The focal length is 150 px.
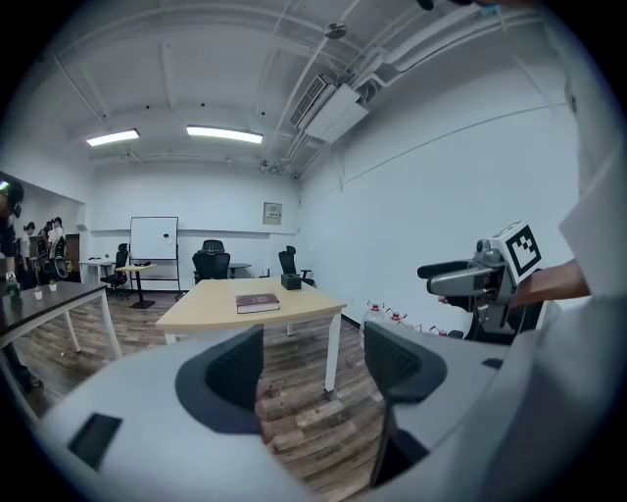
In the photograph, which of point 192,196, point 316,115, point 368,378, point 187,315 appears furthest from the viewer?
point 192,196

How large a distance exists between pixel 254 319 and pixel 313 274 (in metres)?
2.412

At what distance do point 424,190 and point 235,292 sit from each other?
181.1 cm

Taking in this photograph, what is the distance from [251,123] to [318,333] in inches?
136.99

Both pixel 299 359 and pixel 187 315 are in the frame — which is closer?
pixel 187 315

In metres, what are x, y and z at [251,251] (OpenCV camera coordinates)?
(-1.536, -0.015, 3.448)

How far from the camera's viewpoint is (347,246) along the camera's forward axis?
2.147 metres

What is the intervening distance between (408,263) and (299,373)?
4.772ft

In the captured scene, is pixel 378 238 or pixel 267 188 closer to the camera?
pixel 378 238

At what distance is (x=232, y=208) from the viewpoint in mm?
3117

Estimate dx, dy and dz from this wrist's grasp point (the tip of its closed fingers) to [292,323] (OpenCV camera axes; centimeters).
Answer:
(-12.1, 31.9, 61.5)

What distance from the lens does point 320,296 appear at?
102.4cm

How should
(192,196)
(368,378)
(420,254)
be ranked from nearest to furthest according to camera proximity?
(368,378) → (420,254) → (192,196)

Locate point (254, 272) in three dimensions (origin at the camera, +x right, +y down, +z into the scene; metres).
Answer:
(-1.481, 0.495, 3.485)

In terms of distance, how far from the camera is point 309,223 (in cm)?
324.6

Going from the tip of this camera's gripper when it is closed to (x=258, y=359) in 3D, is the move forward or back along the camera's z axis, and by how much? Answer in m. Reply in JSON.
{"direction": "back", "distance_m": 0.035}

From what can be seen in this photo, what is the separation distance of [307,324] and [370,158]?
8.114 feet

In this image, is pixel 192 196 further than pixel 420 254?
Yes

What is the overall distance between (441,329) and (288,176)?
13.954 ft

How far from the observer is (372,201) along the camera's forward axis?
1.723 m

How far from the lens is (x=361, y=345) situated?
1.483m

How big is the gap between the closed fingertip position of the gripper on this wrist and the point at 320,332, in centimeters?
195.6

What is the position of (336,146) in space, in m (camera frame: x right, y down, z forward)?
(0.393, -1.852, 2.248)

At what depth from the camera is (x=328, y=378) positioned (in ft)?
2.965

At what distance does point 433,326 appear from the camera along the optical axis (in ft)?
3.293

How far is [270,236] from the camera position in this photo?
3605 millimetres

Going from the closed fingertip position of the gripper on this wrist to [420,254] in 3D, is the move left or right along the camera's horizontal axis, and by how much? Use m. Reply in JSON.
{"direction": "right", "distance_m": 0.991}
